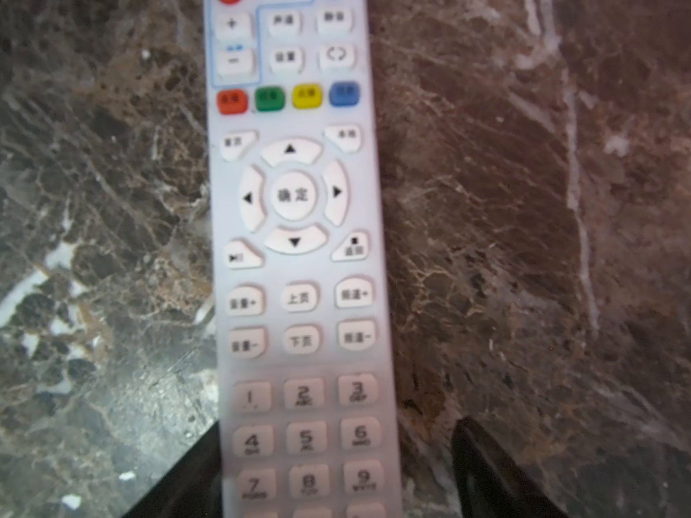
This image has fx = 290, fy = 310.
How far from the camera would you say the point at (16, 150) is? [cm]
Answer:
10.0 cm
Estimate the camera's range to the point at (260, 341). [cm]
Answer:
7.6 cm
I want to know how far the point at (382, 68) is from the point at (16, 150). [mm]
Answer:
129 mm
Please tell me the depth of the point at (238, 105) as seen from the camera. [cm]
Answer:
8.1 cm
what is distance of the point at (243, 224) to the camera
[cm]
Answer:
7.8 cm
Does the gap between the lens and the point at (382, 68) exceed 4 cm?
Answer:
Yes
